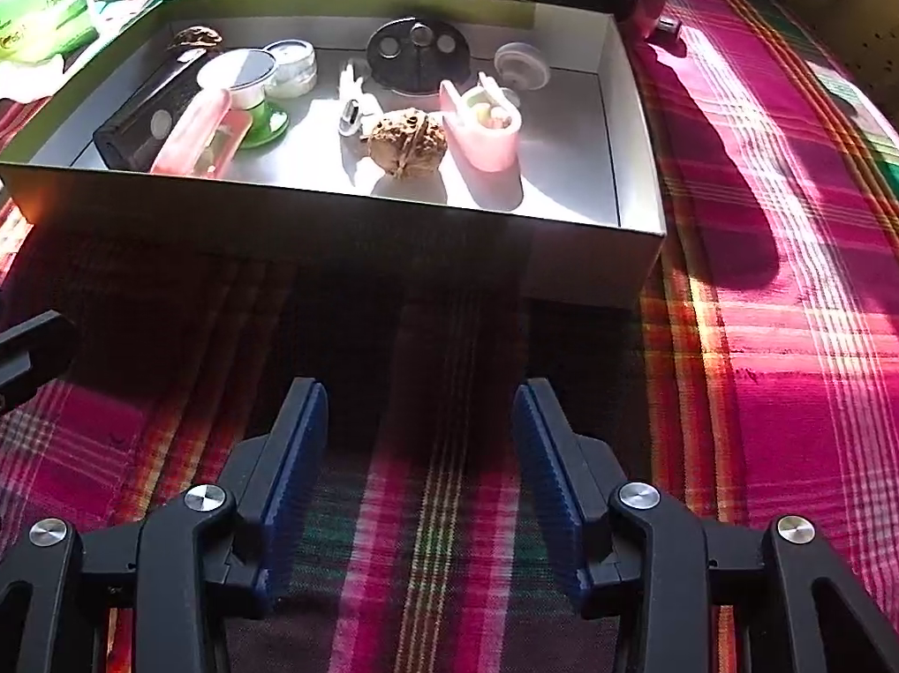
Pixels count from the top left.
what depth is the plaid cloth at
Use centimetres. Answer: 14.7 centimeters
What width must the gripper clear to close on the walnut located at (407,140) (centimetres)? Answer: 2.7 centimeters
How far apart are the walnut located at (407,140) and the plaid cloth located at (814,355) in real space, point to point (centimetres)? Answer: 16.2 centimeters
